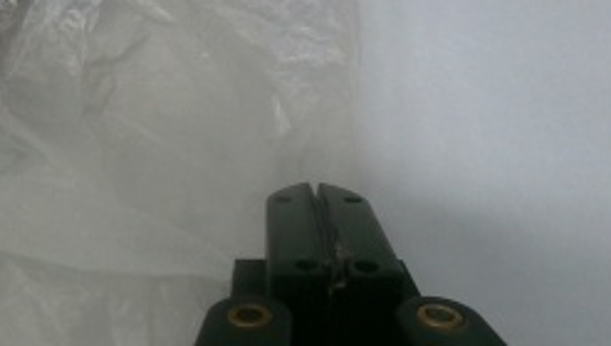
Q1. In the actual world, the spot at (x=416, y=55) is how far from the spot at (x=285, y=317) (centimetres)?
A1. 11.2 centimetres

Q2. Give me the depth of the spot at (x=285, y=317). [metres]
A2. 0.071 metres

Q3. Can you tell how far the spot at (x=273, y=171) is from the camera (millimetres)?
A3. 151 millimetres

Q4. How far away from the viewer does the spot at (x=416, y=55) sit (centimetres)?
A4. 16.3 centimetres

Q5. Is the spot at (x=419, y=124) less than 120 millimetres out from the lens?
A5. no

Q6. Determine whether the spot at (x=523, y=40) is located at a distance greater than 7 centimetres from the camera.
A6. yes

